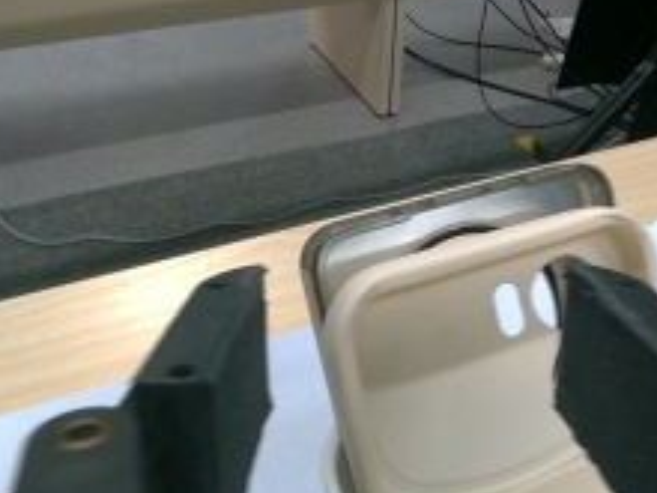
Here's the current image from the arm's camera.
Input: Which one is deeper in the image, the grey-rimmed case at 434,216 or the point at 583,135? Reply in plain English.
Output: Of the pair the point at 583,135 and the grey-rimmed case at 434,216, the one farther out is the point at 583,135.
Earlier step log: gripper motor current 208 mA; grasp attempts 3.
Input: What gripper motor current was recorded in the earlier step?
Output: The recorded gripper motor current was 208 mA.
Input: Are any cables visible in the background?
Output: Yes, several dark cables are visible in the background.
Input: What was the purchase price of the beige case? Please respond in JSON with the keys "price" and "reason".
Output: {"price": null, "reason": "The price cannot be determined from the photo."}
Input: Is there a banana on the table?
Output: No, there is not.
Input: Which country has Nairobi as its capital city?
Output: Nairobi is the capital city of Kenya.
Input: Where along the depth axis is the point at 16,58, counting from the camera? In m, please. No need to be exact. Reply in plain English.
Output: Looking through the camera, the point at 16,58 is about 2.1 m away.
